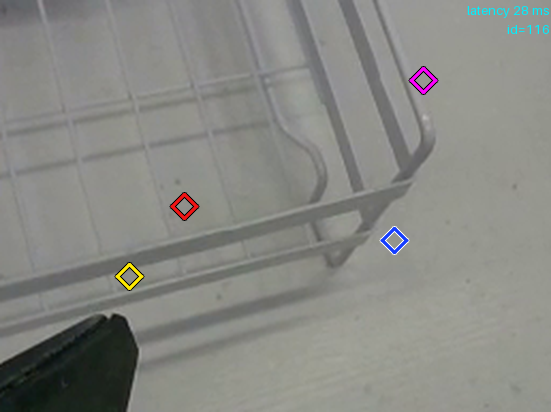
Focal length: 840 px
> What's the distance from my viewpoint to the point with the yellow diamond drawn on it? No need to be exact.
approx. 381 mm
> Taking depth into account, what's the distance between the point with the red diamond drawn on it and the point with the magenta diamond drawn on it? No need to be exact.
approx. 144 mm
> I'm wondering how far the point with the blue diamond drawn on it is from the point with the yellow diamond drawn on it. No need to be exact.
approx. 123 mm
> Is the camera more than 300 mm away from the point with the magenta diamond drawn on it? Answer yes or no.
yes
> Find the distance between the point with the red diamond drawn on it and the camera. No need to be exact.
approx. 395 mm
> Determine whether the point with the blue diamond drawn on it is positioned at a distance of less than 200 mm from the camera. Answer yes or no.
no
